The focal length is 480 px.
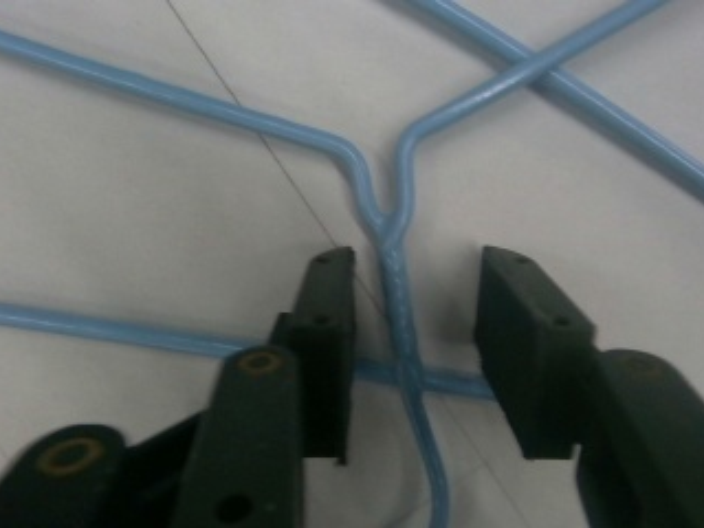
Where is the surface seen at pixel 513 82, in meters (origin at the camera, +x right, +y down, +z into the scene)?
(0.036, -0.041, 0.105)

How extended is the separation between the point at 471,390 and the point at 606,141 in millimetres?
65

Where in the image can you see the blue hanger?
[397, 258]

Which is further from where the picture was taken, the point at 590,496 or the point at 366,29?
the point at 366,29

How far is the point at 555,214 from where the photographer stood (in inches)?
4.23

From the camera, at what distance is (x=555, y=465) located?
0.111 meters

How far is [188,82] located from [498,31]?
0.071 meters

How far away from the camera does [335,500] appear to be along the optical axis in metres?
0.114

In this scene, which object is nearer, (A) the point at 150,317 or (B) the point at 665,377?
(B) the point at 665,377

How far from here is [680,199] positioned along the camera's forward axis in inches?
4.17

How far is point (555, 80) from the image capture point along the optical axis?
105 mm

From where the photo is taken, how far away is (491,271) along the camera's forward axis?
85 millimetres

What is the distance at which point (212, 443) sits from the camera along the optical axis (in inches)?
2.15

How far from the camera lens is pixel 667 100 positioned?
0.105 m

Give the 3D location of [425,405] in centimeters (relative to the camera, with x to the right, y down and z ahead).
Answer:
(1.7, 3.3, 11.1)

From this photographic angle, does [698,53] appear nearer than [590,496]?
No

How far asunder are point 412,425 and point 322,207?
5.5 cm
